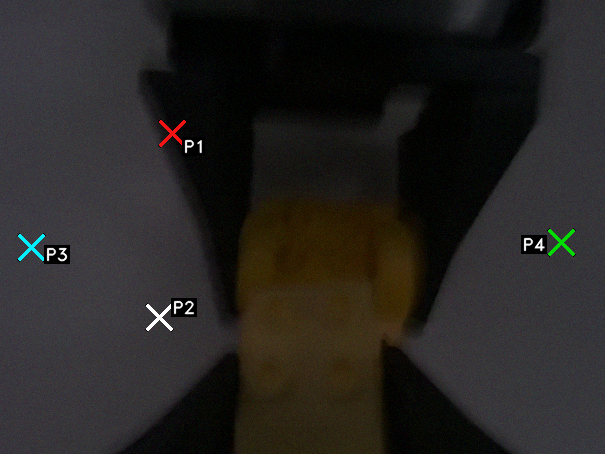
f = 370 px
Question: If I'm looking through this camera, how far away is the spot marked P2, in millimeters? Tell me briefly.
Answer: Approximately 136mm.

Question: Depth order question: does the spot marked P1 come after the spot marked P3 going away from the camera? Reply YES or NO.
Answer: NO

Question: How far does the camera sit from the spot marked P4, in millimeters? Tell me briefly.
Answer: It's roughly 150mm from the lens.

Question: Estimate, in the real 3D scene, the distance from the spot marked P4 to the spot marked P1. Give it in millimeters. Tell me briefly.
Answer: The distance is about 152mm.

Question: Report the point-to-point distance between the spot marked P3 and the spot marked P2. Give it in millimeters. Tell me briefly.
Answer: roughly 61mm

